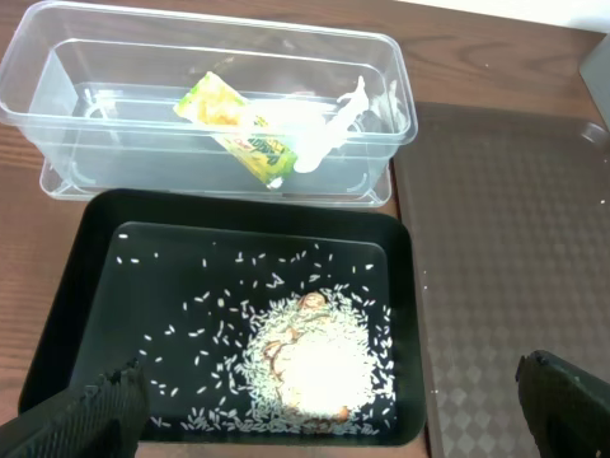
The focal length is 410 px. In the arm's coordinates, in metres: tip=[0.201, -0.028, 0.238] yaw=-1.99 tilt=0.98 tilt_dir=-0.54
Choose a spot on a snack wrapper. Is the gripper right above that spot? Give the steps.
Snack wrapper: pixel (212, 106)
Where the gripper would land: (266, 434)
Error right in the picture: about -0.080 m
Error up in the picture: about 0.291 m
Picture right, in the arm's axes = (cos(yaw), sin(yaw)) = (cos(-1.99), sin(-1.99)) = (-0.407, -0.913)
Picture up, in the arm's axes = (-sin(yaw), cos(yaw)) = (0.913, -0.407)
Move = error right * picture right + error up * picture up = -0.080 * (-0.407, -0.913) + 0.291 * (0.913, -0.407) = (0.298, -0.045) m
Target = tip + move = (0.201, -0.028) + (0.298, -0.045) = (0.499, -0.073) m
Distance to move = sqrt(0.298^2 + (-0.045)^2) = 0.301 m
Lined up (within 0.02 m)? 0.301 >= 0.02, so no
